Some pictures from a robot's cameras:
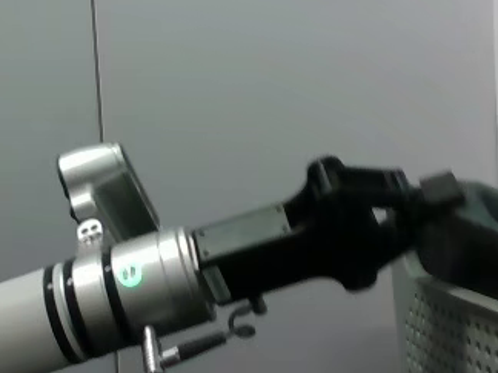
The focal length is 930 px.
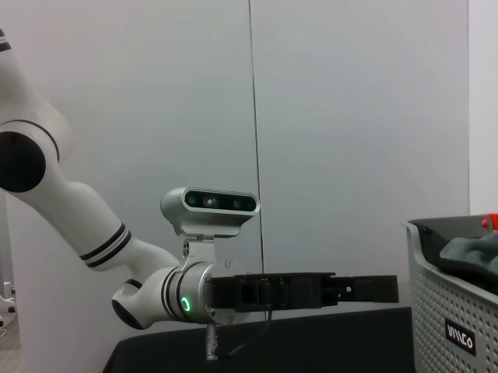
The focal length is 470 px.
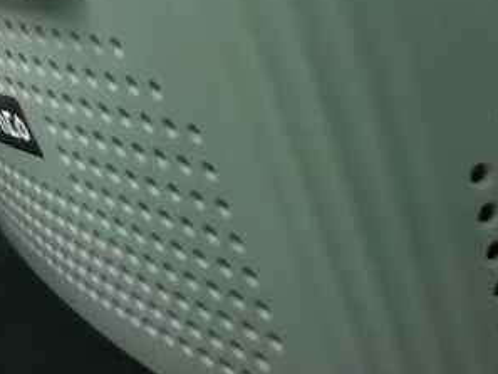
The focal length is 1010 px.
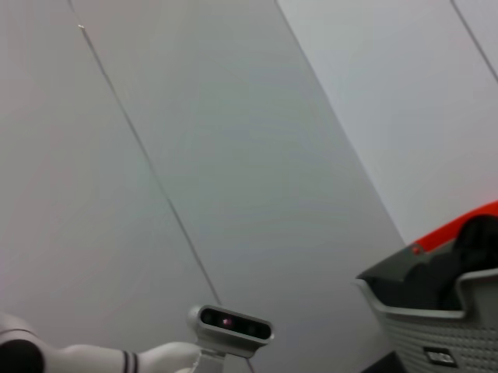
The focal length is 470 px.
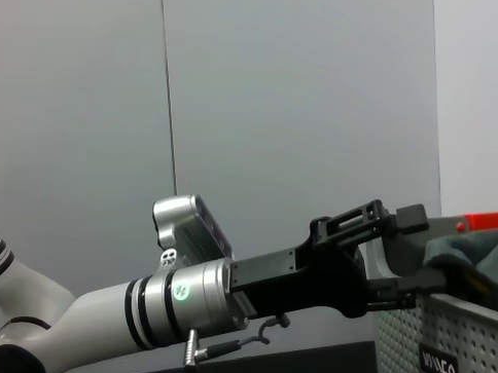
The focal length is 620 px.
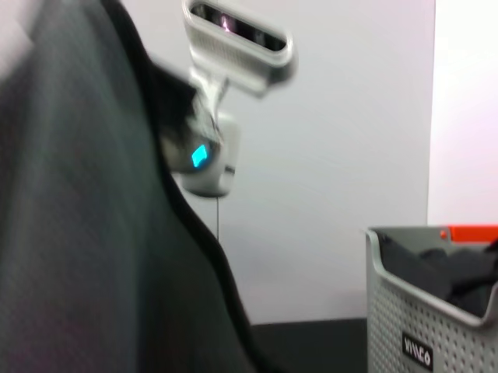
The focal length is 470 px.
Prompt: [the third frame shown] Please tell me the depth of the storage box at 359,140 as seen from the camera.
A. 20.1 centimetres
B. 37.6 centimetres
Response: A.

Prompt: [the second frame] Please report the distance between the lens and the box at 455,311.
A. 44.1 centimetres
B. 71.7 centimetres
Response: A.

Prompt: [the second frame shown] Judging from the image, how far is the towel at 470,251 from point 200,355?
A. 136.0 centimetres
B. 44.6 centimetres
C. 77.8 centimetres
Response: B.

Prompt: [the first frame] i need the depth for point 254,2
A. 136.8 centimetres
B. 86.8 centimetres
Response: B.

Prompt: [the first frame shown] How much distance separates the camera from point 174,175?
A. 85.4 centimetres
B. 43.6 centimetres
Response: A.

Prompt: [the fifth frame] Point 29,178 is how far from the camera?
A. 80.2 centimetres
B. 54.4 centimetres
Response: A.

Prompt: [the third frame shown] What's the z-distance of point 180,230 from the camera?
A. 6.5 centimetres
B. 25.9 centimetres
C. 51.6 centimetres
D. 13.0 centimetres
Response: B.

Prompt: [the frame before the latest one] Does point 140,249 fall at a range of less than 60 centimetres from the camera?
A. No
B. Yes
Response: A.

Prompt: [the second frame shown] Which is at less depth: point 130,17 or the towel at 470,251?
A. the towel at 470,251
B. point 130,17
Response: A.

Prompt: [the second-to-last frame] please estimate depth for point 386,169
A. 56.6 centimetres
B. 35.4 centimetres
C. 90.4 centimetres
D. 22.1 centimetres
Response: C.

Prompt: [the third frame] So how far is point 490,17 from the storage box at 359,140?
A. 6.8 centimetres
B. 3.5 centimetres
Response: B.

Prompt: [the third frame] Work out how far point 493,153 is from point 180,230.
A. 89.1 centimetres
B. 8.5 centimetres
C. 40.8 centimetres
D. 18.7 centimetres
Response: B.

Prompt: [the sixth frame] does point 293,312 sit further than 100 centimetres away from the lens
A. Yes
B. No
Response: B.

